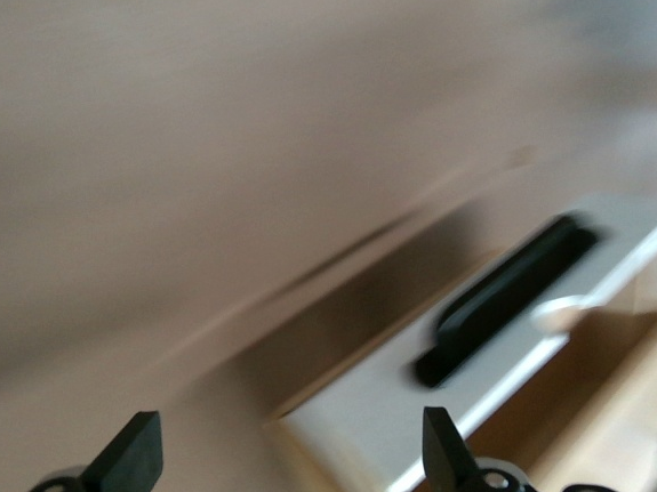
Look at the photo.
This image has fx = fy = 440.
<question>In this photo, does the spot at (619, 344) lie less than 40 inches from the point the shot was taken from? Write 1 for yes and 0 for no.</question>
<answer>1</answer>
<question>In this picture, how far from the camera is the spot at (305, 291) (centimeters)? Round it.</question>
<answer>39 centimeters</answer>
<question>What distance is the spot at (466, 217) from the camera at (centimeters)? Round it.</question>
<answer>49 centimeters</answer>
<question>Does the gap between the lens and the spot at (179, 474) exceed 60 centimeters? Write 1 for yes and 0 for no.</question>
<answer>0</answer>
